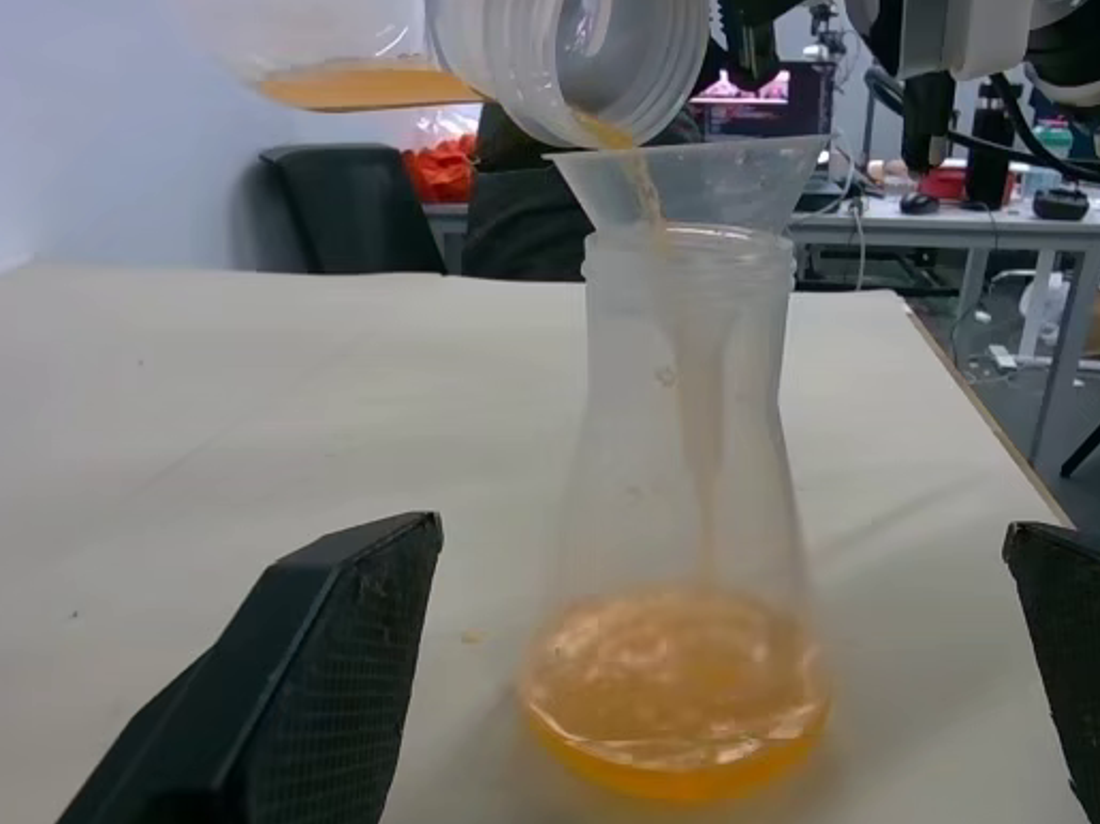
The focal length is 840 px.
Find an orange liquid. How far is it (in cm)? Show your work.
Position in the image: (678, 726)
Endpoints: (529, 718), (819, 676)
Apparent size = sqrt((819 - 529)**2 + (718 - 676)**2) = 293 px
True size ~ 8.1 cm
Distance from the camera = focal length * true size / apparent size = 840 * 8.1 / 293 = 23.2 cm
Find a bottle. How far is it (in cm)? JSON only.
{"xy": [639, 37], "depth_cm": 17.0}
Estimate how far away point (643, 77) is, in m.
0.175
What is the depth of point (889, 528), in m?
0.340
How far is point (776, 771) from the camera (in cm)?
21.6
